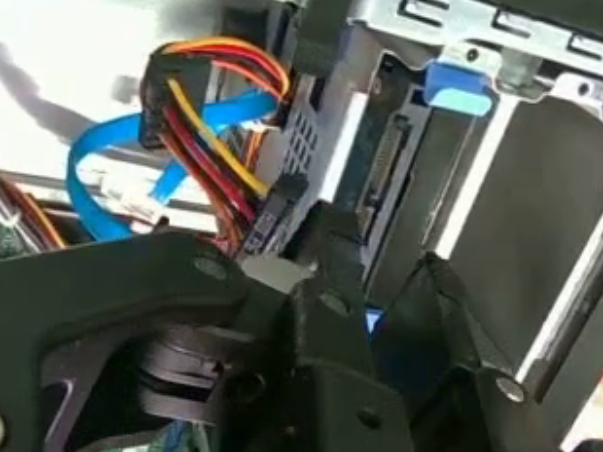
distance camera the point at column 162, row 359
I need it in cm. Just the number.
10.6
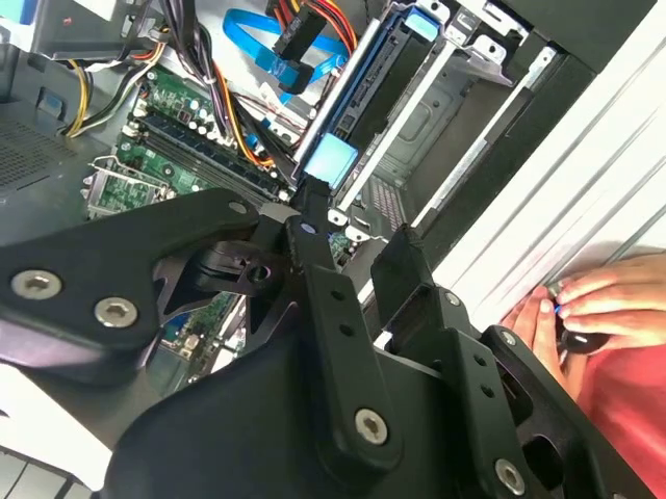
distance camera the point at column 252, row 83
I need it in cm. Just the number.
37.1
